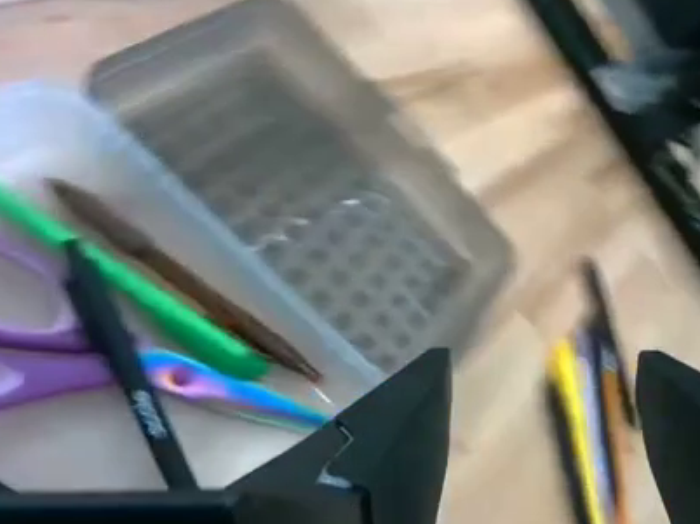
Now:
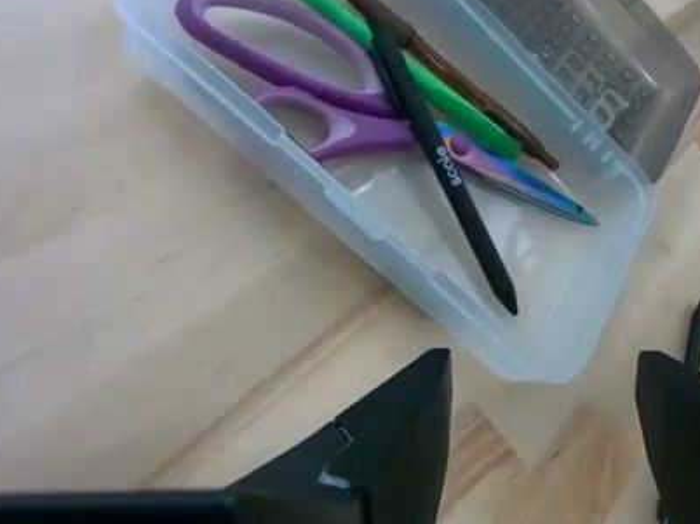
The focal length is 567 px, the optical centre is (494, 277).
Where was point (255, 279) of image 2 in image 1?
out of view
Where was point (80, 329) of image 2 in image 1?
out of view
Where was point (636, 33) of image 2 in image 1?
[451, 206]
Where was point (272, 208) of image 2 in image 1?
out of view
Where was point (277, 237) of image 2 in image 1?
out of view
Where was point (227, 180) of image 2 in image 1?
out of view
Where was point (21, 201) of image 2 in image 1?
out of view
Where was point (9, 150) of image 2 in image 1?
out of view
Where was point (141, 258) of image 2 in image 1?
out of view
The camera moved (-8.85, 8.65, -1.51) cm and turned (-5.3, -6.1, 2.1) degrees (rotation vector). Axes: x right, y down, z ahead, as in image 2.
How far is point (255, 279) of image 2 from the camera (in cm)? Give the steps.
Same point in image 1: out of view, so can't triangulate
Depth by eye ≈ 20.4 cm
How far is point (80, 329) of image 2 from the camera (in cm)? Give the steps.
Same point in image 1: out of view, so can't triangulate
Depth by eye ≈ 17.2 cm
